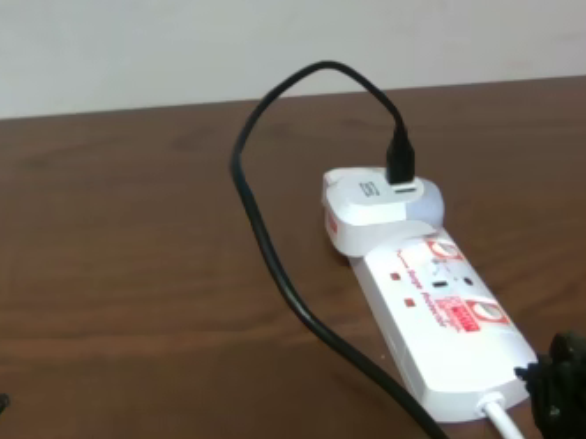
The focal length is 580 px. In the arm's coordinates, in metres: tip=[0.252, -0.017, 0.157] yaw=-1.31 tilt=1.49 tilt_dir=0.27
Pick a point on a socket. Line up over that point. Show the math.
Socket: at (438, 321)
Going straight down, the gripper lands: below the image
Error right in the image ≈ 0.092 m
Error up in the image ≈ 0.156 m
Image right, in the arm's axes = (cos(yaw), sin(yaw)) = (cos(-1.31), sin(-1.31)) = (0.258, -0.966)
Image up, in the arm's axes = (-sin(yaw), cos(yaw)) = (0.966, 0.258)
Move = error right × image right + error up × image up = 0.092 × (0.258, -0.966) + 0.156 × (0.966, 0.258) = (0.174, -0.049) m
Target = tip + move = (0.252, -0.017) + (0.174, -0.049) = (0.426, -0.066) m
Length of the move = √(0.174² + (-0.049)²) = 0.181 m
Lined up already (within 0.02 m)? 0.181 ≥ 0.02, so no
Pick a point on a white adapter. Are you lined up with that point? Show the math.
White adapter: at (378, 207)
Going straight down, the gripper lands: below the image
Error right in the image ≈ 0.075 m
Error up in the image ≈ 0.225 m
Image right, in the arm's axes = (cos(yaw), sin(yaw)) = (cos(-1.31), sin(-1.31)) = (0.258, -0.966)
Image up, in the arm's axes = (-sin(yaw), cos(yaw)) = (0.966, 0.258)
Move = error right × image right + error up × image up = 0.075 × (0.258, -0.966) + 0.225 × (0.966, 0.258) = (0.237, -0.014) m
Target = tip + move = (0.252, -0.017) + (0.237, -0.014) = (0.489, -0.031) m
Length of the move = √(0.237² + (-0.014)²) = 0.237 m
Lined up (within 0.02 m)? 0.237 ≥ 0.02, so no
